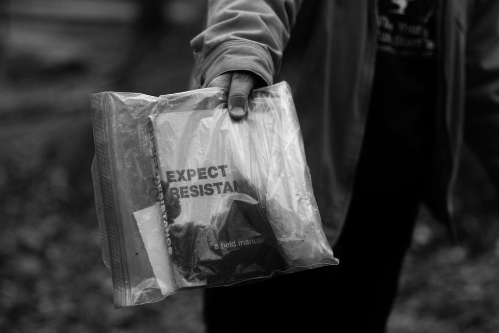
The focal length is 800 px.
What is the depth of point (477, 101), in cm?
136.4
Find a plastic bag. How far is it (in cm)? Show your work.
Pixel: (201, 192)
Opposite edges: (93, 175), (317, 210)
Size in pixels = sqrt((317 - 93)**2 + (210 - 175)**2) = 227 px
Physical size ~ 28.2 cm
Depth = focal length * physical size / size in pixels = 800 * 28.2 / 227 = 99.4 cm
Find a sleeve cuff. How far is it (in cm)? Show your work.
Pixel: (234, 61)
Opposite edges: (197, 66), (271, 59)
Size in pixels = sqrt((271 - 197)**2 + (66 - 59)**2) = 74 px
Physical size ~ 9.6 cm
Depth = focal length * physical size / size in pixels = 800 * 9.6 / 74 = 103.8 cm
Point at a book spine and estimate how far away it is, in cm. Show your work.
Pixel: (160, 184)
Opposite edges: (149, 117), (171, 254)
Size in pixels = sqrt((171 - 149)**2 + (254 - 117)**2) = 139 px
Physical size ~ 17.2 cm
Depth = focal length * physical size / size in pixels = 800 * 17.2 / 139 = 99.0 cm
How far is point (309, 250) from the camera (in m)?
1.00
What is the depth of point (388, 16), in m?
1.26
